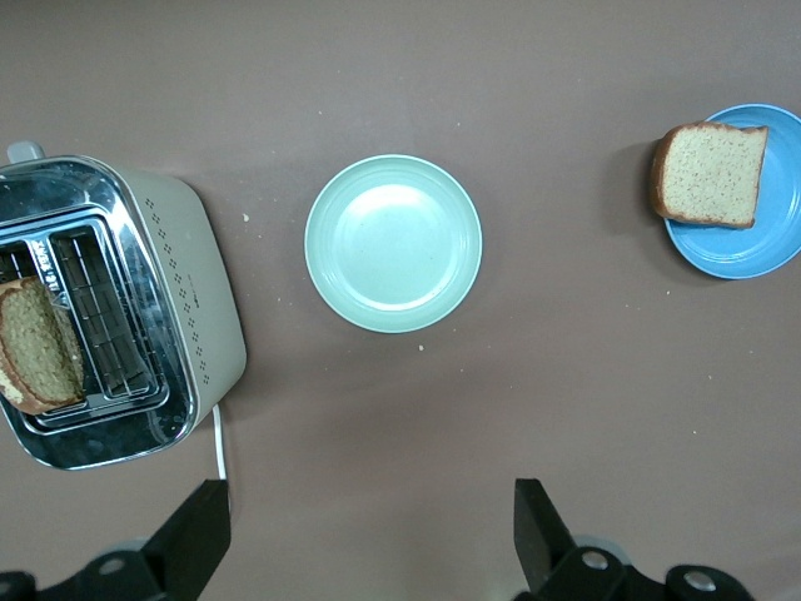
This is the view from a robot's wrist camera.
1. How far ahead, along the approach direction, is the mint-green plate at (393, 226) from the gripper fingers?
40.7 centimeters
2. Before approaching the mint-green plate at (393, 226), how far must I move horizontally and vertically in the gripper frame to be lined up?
0.3 centimeters to the left, 11.9 centimeters up
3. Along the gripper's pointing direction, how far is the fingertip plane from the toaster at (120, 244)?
21.9 centimeters
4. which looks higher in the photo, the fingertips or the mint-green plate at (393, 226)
the mint-green plate at (393, 226)
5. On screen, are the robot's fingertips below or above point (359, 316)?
below
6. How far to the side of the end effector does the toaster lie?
21.1 centimeters to the left
